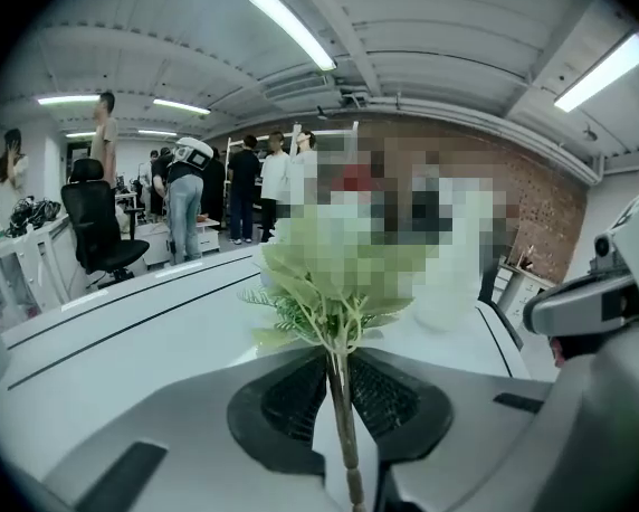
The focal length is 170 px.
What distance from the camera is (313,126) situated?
109.45 inches

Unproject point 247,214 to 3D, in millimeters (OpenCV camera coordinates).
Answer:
(-1163, -676, 2608)

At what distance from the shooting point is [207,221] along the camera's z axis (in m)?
2.114

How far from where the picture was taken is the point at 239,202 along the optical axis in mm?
2457

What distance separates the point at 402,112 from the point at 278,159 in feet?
6.339

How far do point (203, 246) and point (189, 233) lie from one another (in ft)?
1.407

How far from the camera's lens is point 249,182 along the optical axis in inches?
92.82

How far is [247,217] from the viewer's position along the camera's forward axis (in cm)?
263.7

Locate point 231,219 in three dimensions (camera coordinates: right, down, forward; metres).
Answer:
(-1.399, -0.582, 2.540)

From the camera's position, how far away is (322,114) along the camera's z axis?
7.254 ft

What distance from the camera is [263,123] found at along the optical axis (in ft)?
10.828

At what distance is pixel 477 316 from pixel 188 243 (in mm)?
2337

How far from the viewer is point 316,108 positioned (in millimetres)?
2566

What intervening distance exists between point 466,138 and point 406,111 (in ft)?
3.184

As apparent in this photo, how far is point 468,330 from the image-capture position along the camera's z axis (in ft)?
0.715

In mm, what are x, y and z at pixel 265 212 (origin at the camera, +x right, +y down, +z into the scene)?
(-822, -651, 2486)
